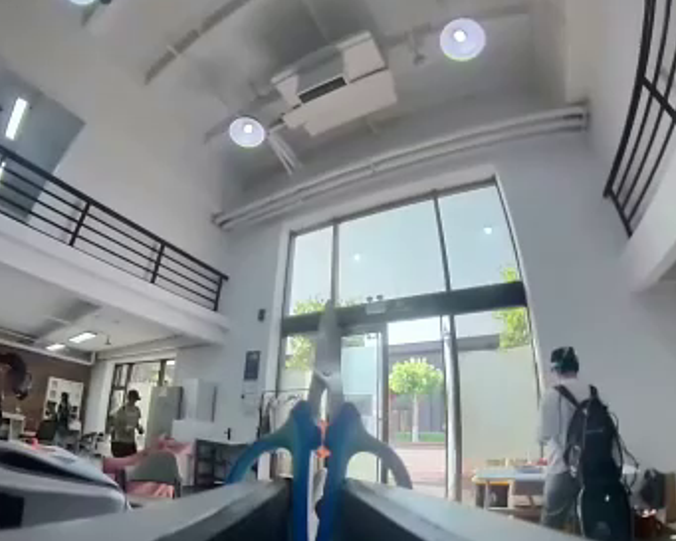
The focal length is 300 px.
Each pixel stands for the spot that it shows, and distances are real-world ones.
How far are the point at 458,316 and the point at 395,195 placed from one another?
2067mm

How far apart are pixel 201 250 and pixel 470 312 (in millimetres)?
4222

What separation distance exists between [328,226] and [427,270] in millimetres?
1857

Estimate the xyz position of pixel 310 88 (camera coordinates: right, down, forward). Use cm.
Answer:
(-30.5, -219.2, 342.9)

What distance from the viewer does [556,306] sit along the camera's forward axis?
9.321 feet

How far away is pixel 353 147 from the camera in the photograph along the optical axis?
5044 mm

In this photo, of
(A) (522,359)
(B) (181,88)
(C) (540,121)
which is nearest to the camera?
(A) (522,359)

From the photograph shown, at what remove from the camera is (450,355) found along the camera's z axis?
3.30 meters

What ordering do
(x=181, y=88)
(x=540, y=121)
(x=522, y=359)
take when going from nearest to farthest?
(x=522, y=359), (x=540, y=121), (x=181, y=88)

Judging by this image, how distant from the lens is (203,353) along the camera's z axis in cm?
457.6

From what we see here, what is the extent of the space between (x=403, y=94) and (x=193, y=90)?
3270mm

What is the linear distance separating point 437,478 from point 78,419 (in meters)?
7.60

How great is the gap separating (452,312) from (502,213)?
1595mm

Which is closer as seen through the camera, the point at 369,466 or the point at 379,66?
the point at 369,466

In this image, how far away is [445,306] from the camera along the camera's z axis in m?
3.57

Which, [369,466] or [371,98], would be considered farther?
[371,98]

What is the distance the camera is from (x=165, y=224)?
433.5 cm

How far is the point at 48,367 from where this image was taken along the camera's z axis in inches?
185.66

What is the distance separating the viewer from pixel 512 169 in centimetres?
382.3

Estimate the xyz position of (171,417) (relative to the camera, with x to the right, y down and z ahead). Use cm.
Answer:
(-265.8, 224.8, 395.0)

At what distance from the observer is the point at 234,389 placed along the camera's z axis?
399.8 centimetres

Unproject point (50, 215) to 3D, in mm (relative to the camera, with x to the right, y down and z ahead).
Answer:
(-3603, -888, 2941)
